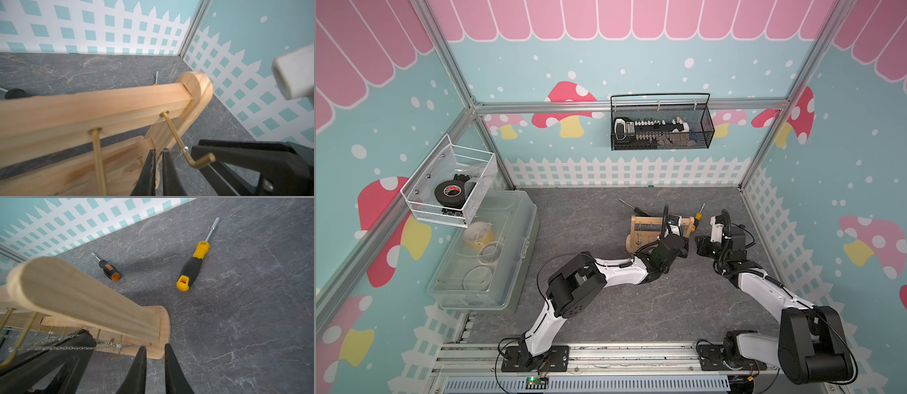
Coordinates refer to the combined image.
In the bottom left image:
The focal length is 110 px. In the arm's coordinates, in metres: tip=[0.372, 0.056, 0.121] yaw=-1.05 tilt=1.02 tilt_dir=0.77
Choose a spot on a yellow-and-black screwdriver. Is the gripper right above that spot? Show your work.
Yellow-and-black screwdriver: pixel (191, 267)
Going straight down, the gripper lands at: (179, 356)
Gap right in the picture: about 0.045 m
Gap up in the picture: about 0.145 m
Picture right, in the arm's axes = (cos(yaw), sin(yaw)) = (cos(-1.05), sin(-1.05)) = (0.498, -0.867)
Picture up, in the arm's axes = (-sin(yaw), cos(yaw)) = (0.867, 0.498)
Move = gap right * picture right + gap up * picture up = 0.045 * (0.498, -0.867) + 0.145 * (0.867, 0.498) = (0.148, 0.033) m
Target = tip + move = (0.372, 0.056) + (0.148, 0.033) = (0.520, 0.089) m
Length of the move = sqrt(0.148^2 + 0.033^2) = 0.152 m
Lined up (within 0.02 m)? 0.152 >= 0.02, so no
